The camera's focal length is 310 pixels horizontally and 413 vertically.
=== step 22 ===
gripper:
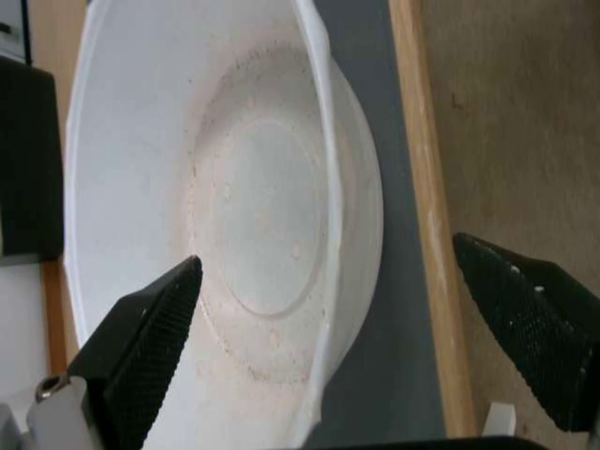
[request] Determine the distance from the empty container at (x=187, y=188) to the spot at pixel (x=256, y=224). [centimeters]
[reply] ~7.1 cm
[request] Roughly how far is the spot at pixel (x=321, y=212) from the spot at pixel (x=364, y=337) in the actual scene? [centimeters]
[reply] Estimated: 7.5 cm.
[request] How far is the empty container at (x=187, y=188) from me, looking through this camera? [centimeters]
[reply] I'd estimate 27.5 cm.
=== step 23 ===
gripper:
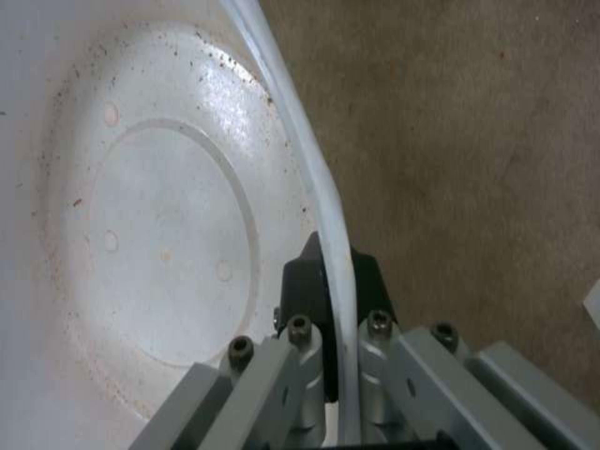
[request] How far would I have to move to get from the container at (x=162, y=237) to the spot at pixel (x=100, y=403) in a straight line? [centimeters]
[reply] About 9.7 cm apart.
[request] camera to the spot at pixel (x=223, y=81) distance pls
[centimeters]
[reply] Estimated at 16.2 cm.
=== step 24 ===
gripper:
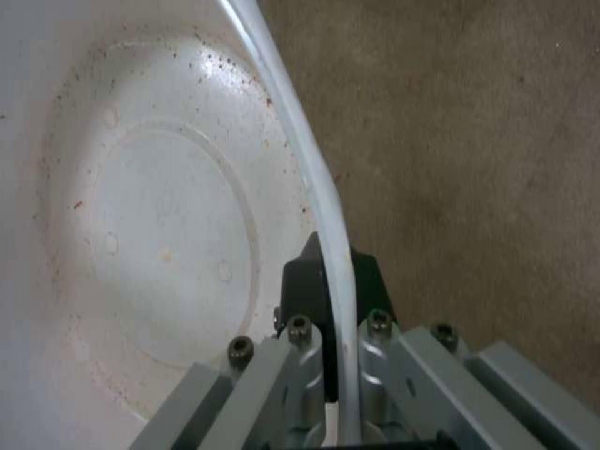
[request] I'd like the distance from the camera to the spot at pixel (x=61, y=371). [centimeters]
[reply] Somewhere near 20.1 cm.
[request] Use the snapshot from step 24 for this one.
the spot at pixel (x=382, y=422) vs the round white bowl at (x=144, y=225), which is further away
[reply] The farther one is the round white bowl at (x=144, y=225).
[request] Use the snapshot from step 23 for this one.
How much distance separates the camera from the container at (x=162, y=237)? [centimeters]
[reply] Close to 18.8 cm.
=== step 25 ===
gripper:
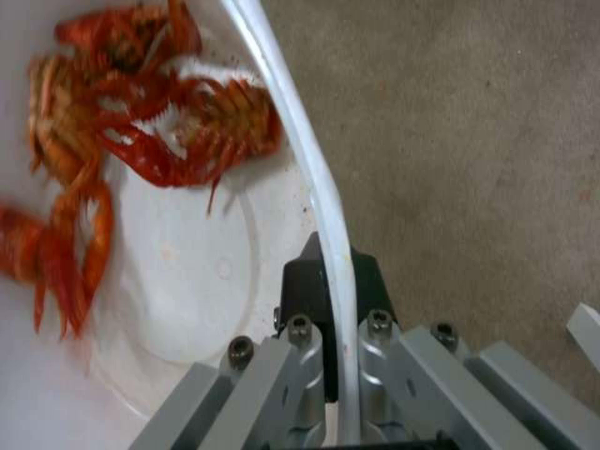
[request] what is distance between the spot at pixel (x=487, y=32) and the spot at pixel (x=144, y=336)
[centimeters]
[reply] About 68.7 cm, straight-line.
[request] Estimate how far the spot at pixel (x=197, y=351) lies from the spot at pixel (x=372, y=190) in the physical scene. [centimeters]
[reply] My estimate is 55.0 cm.
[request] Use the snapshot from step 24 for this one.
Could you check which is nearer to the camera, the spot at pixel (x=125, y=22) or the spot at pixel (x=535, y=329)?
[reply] Looks like the spot at pixel (x=125, y=22).
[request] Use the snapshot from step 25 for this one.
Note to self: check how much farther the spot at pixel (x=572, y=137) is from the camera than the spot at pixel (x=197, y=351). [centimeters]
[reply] Something like 36.2 cm.
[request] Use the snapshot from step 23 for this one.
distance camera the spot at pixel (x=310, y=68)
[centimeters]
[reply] Looks like 69.0 cm.
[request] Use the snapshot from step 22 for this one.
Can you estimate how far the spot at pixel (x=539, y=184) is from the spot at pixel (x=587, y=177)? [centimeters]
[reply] I get 8.6 cm.
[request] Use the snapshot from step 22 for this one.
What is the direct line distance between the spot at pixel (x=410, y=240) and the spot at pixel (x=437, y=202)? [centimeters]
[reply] Roughly 3.1 cm in a straight line.
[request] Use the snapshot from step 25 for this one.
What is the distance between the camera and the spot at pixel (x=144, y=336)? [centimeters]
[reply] Depth: 21.5 cm.
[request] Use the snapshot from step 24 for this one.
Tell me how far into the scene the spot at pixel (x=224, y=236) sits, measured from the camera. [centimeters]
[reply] I'd say 18.8 cm.
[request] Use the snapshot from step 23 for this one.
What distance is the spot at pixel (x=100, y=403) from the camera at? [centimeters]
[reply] It's 20.2 cm away.
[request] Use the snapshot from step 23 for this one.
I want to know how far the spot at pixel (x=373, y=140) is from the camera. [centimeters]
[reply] It's 68.1 cm away.
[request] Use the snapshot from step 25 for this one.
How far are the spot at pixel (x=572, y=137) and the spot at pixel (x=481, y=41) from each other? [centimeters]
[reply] 21.9 cm
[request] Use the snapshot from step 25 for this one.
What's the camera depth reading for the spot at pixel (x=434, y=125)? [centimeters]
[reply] The spot at pixel (x=434, y=125) sits about 63.1 cm away.
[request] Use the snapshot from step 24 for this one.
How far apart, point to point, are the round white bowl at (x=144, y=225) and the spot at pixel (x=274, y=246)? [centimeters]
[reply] About 8.7 cm.
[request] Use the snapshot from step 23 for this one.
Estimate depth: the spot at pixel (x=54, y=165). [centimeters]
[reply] 18.9 cm.
